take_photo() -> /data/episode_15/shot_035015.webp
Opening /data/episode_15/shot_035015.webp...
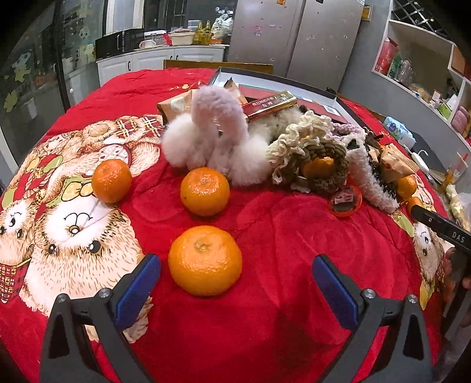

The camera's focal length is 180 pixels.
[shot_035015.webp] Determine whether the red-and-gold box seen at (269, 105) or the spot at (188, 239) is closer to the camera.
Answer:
The spot at (188, 239).
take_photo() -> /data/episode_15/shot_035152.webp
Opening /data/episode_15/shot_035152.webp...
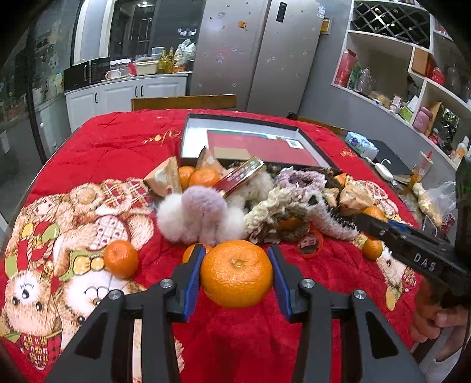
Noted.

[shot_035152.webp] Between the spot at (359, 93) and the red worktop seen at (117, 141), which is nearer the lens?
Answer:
The red worktop seen at (117, 141).
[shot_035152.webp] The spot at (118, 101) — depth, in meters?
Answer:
Roughly 1.252 m.
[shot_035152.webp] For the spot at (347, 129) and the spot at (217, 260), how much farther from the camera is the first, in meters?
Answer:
Roughly 0.862 m.
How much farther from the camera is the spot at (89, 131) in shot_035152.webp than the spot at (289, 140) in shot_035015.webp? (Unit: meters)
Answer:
0.228 m.
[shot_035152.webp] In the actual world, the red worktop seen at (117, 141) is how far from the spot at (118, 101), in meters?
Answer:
Roughly 1.487 m.
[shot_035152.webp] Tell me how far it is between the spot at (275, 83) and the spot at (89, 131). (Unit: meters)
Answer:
Roughly 1.292 m.
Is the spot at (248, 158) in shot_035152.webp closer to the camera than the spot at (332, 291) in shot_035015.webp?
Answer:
No.
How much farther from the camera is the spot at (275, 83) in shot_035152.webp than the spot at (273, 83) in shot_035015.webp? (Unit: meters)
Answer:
0.790 m.
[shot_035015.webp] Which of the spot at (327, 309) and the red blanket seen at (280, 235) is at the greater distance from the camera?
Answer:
The red blanket seen at (280, 235).
